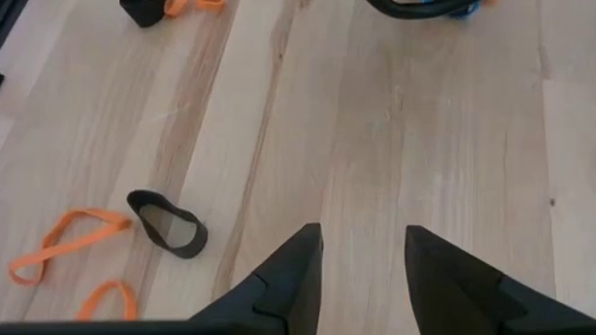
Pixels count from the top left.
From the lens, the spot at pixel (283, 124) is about 0.269 meters away.
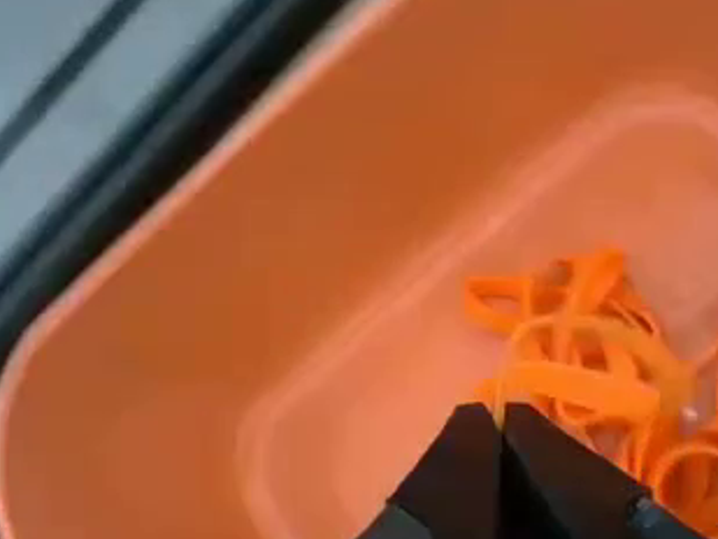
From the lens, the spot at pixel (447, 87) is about 0.182 meters away.
